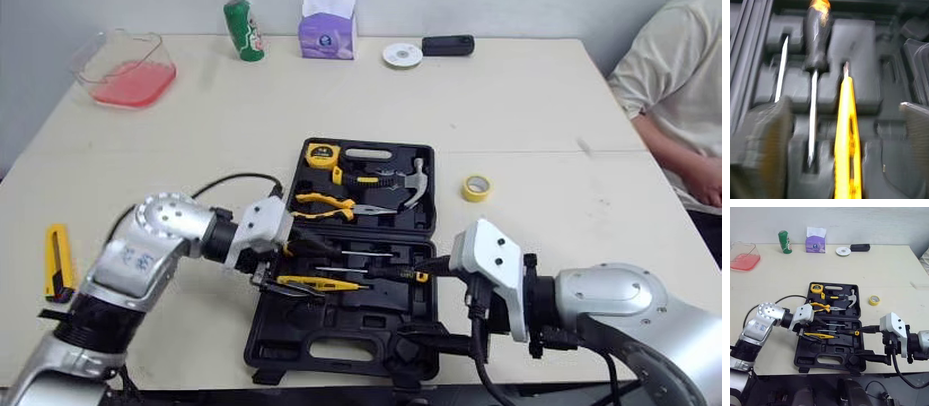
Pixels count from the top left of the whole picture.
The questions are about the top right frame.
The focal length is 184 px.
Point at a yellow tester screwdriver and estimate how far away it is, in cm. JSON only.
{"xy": [848, 154], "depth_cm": 10.3}
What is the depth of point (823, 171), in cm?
10.5
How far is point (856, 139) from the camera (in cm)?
11.2
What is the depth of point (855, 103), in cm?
13.1
